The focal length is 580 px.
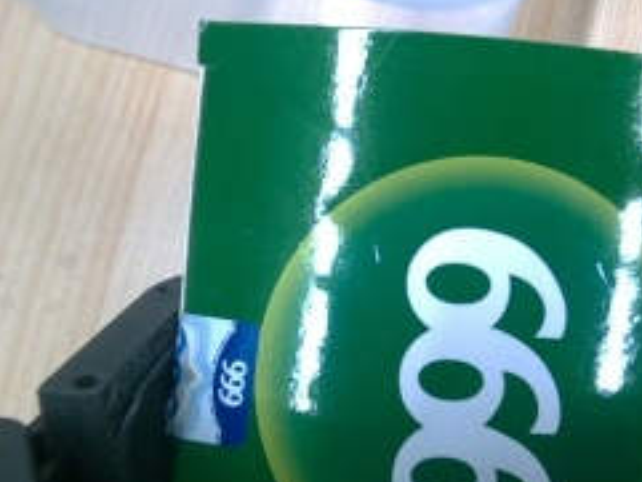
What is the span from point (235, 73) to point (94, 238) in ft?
0.518

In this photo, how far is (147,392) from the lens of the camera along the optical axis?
0.073 meters

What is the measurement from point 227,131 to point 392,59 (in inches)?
0.91

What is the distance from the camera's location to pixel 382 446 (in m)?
0.071

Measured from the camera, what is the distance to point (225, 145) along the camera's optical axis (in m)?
0.078

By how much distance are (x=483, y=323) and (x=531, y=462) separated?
0.060 feet

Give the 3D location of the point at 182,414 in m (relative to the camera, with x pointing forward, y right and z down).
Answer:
(0.076, -0.018, 0.022)

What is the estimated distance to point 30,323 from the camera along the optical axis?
21.6cm

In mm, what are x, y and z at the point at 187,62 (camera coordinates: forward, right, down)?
(224, -48, -66)

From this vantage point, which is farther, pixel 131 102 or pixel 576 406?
pixel 131 102

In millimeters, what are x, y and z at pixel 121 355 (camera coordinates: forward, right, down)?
(72, -24, 14)

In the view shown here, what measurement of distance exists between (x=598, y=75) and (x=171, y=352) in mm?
66

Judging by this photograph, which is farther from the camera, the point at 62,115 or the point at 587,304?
the point at 62,115

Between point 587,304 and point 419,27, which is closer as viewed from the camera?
point 587,304

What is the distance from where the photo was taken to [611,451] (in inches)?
2.64

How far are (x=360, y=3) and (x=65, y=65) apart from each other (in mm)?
112

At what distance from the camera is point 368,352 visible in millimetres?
72

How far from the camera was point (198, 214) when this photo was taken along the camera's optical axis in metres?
0.077

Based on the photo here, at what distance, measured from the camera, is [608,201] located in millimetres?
69

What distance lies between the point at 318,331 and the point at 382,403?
0.012 metres

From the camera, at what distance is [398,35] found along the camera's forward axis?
0.244 feet
